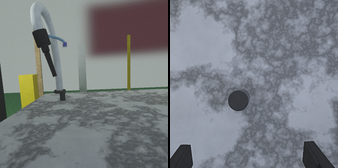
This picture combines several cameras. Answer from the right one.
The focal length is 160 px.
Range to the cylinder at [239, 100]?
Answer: 24.0 cm
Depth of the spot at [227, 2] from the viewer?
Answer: 29.5 cm
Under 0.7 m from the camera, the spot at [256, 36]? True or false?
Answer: true
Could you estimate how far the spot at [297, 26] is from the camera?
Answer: 29.1 cm
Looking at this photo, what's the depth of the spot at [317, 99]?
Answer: 29.2 cm
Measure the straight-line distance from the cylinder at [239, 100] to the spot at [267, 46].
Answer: 11.8 cm
